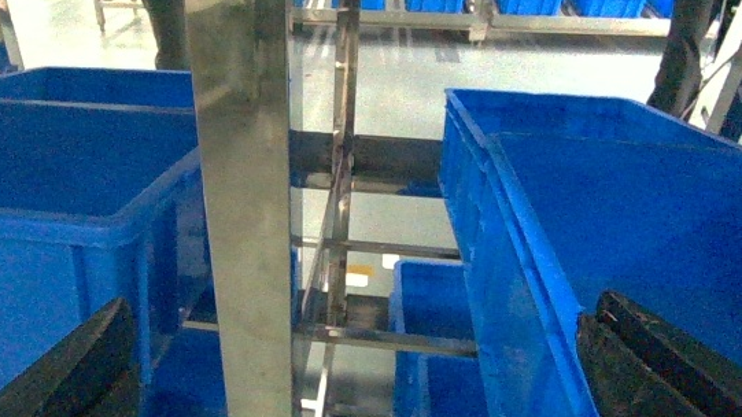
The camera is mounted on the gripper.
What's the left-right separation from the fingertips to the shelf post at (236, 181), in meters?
left by 0.040 m
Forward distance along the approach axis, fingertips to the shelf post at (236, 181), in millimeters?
121 mm
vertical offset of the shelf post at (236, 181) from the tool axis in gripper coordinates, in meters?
down by 0.046 m
